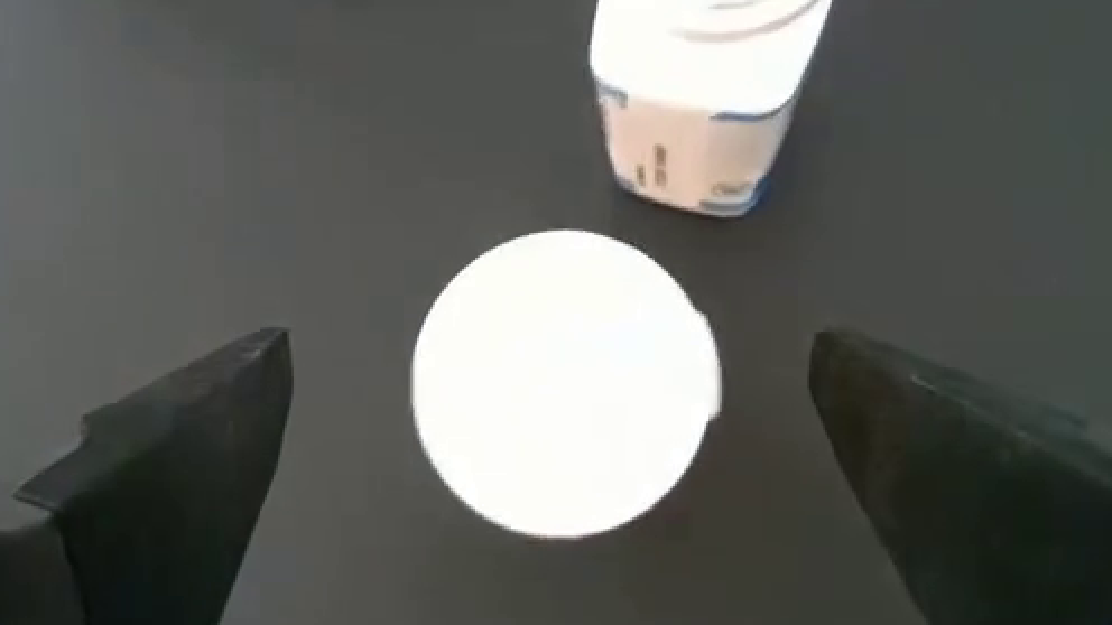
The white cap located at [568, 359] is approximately 2 inches in width.
